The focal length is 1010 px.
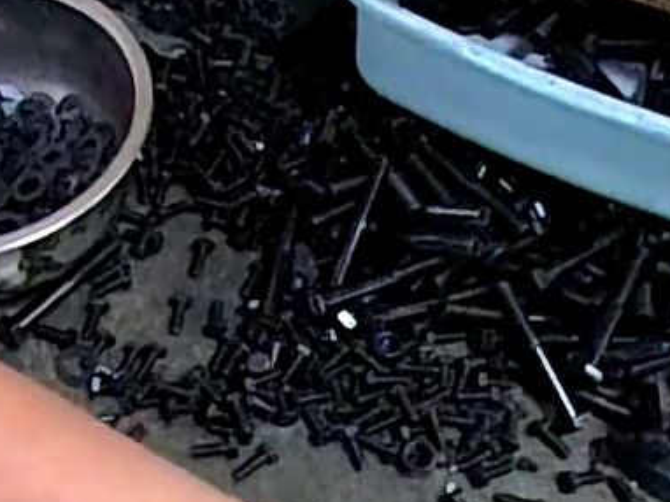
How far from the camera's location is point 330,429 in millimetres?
445

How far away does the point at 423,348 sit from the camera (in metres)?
0.48

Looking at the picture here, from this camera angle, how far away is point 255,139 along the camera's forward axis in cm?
52.8

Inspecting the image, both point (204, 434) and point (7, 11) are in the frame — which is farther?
point (7, 11)

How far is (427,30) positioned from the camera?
45.5 cm

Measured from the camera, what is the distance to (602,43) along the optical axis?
563 millimetres

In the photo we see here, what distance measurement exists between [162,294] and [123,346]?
1.60 inches

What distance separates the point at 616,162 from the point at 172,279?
0.21 metres

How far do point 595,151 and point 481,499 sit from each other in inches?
6.32

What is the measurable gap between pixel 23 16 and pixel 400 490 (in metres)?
0.29

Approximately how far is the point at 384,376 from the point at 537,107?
134 millimetres

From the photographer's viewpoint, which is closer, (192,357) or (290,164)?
(192,357)

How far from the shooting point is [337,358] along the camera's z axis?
0.47 m

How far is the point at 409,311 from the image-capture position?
47.2 cm

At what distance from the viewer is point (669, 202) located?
48.1 cm

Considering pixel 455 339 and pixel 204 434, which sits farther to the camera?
pixel 455 339

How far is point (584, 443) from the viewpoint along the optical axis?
46.4 centimetres

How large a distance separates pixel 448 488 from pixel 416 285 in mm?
96

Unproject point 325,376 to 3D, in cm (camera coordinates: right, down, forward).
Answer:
(-0.5, 5.7, 46.0)

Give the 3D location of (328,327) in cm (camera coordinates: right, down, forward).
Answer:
(-0.3, 3.6, 47.2)

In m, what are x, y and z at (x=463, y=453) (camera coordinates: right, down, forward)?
(0.057, 0.090, 0.449)
